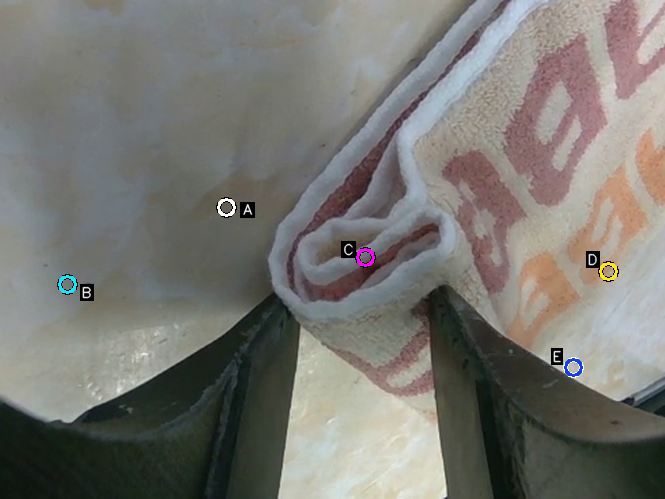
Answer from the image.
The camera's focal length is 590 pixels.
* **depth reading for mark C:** 132 mm
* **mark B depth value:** 115 mm
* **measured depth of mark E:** 312 mm
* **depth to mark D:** 226 mm
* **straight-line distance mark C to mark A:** 32 mm
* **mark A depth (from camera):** 127 mm
